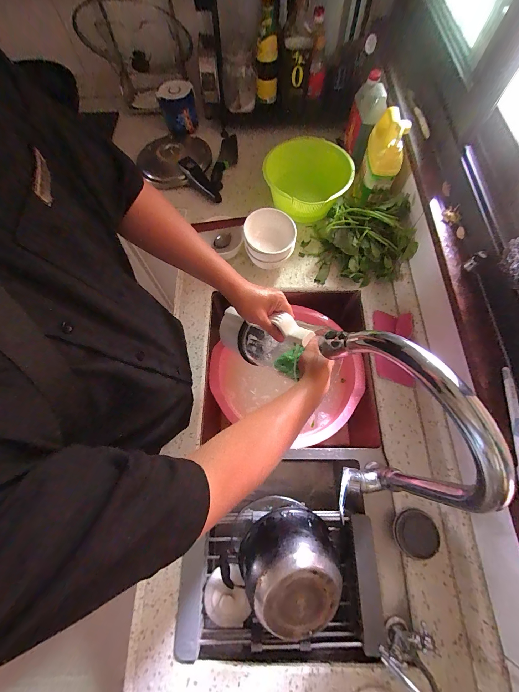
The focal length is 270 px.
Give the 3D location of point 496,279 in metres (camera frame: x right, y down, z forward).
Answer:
(0.392, -0.110, 0.452)

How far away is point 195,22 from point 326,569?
1380 millimetres

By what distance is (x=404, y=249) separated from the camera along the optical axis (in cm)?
65.9

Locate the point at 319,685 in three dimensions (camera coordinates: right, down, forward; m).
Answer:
(0.096, 0.549, 0.441)

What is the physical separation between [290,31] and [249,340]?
97.6 cm

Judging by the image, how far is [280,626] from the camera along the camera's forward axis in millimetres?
440

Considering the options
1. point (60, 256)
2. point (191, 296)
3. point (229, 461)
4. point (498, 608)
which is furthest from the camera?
point (191, 296)

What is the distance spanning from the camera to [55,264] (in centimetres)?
24.8

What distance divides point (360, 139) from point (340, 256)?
1.245ft

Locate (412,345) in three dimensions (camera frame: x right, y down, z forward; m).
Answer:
(0.157, -0.001, 0.280)

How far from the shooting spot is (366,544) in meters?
0.532

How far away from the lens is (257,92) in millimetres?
881

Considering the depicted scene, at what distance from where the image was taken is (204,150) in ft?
3.011

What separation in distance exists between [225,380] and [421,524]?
516 millimetres

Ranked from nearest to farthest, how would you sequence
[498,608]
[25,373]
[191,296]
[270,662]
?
[25,373]
[498,608]
[270,662]
[191,296]

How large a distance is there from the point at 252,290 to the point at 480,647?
0.677m

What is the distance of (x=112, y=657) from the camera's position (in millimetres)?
569

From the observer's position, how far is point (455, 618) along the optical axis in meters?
0.471

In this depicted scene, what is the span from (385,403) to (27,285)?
637 mm

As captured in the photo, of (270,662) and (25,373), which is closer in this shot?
(25,373)

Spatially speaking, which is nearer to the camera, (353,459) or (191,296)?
(353,459)

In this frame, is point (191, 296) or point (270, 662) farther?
point (191, 296)

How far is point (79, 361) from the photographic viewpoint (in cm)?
26.0
